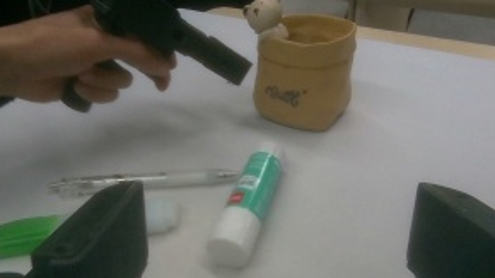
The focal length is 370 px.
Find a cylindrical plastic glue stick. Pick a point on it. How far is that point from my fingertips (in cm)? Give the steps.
Where the fingertips would meet: at (272, 199), depth ≈ 11.2 cm
Cylindrical plastic glue stick: at (229, 246), depth ≈ 20.4 cm
Forward = object depth − fingertip depth = 20.4 − 11.2 = 9.2 cm
Right of the fingertips ≈ -1.6 cm
Down from the fingertips ≈ 3.1 cm
Distance = √(forward² + right² + down²) = √(9.2² + (-1.6)² + 3.1²) = 9.8 cm
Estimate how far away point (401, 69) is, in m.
0.390
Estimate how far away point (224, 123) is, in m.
0.342
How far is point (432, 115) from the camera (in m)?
0.319
